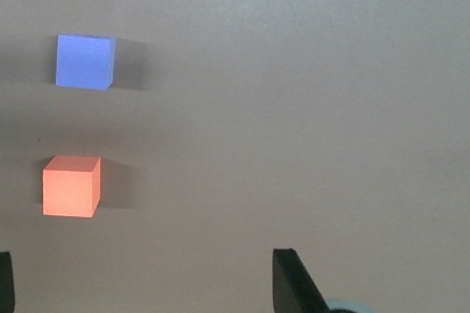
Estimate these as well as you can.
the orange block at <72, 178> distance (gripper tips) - 40 centimeters
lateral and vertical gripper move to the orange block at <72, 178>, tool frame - 11 centimeters left; 8 centimeters down
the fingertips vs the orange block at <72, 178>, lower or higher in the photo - lower
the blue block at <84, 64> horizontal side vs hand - left
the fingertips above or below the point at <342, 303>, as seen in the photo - above
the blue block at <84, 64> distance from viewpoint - 52 centimeters
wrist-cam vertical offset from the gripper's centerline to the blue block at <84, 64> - 6 centimeters up
